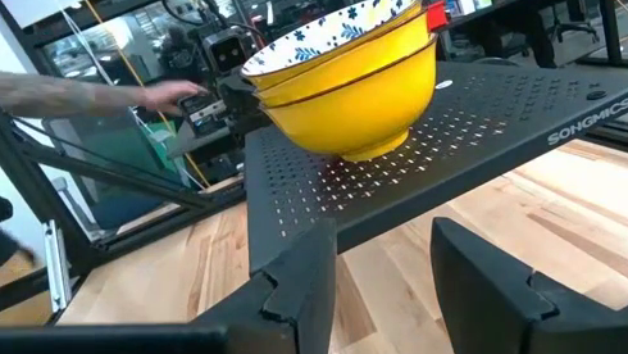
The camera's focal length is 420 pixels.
how far away is the point at column 560, row 186 from the camera in this shot
Reply in plain English.
Around 16.2 inches.
how far away is the point at column 346, row 204 from the camera in this shot
Reply in plain English.
Around 8.5 inches.
how far away is the point at column 583, row 45 from the camera in this shot
Reply in plain English.
Around 146.0 inches.
how far away is the point at column 495, row 196 from the camera in this shot
Reply in plain English.
Around 17.6 inches.
how far away is the point at column 387, row 286 from the camera in this shot
Reply in plain English.
Around 15.3 inches.
how far away is the point at column 509, row 1 from the camera in this shot
Reply in plain English.
Around 97.6 inches.
